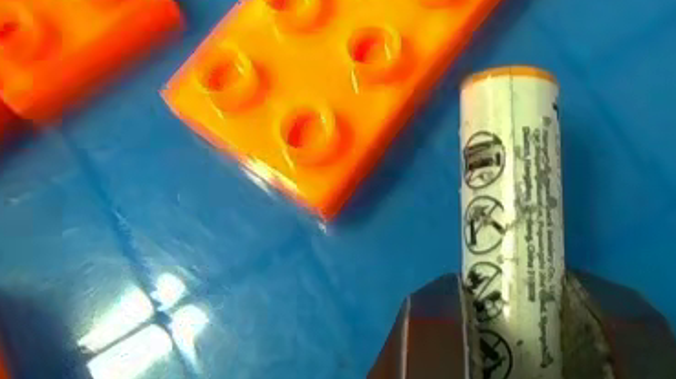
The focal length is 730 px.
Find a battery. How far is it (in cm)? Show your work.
Position in the image: (508, 238)
Endpoints: (462, 248), (563, 248)
Span in pixels = 563 - 462 = 101 px
Physical span ≈ 1.3 cm
Distance = focal length × physical span / span in pixels = 730 × 1.3 / 101 = 9.4 cm
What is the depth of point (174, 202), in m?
0.115
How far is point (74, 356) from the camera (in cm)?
11.0
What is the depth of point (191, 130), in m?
0.117
